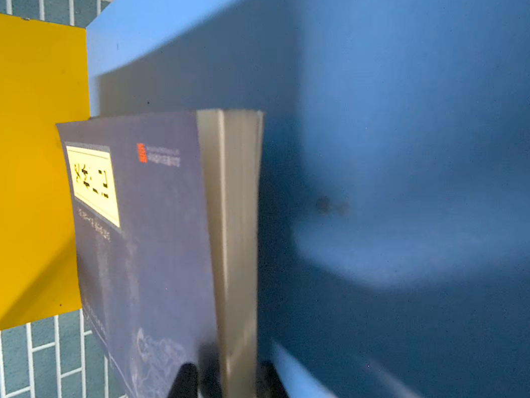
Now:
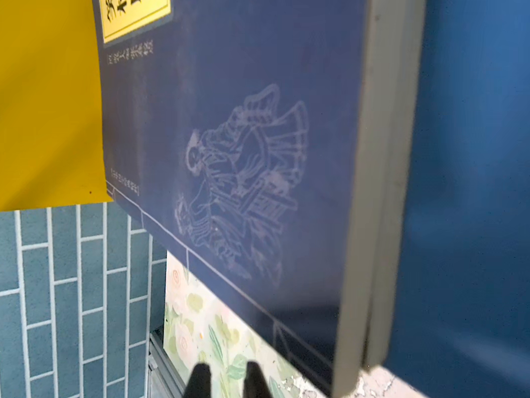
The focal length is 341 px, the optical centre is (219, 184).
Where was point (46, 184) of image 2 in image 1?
[24, 304]
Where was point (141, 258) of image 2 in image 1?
hidden
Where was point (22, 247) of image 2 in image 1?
hidden
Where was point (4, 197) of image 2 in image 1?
out of view
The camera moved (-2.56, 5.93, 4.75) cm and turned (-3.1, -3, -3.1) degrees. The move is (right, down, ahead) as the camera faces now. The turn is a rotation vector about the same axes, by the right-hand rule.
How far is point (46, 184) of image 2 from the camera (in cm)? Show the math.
Same point in image 1: (24, 304)
Lens distortion: small, but non-square pixels can throw off triangulation
Estimated depth ≈ 20.7 cm
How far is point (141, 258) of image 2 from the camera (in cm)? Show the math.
Same point in image 1: hidden, so can't triangulate
Estimated depth ≈ 60.9 cm
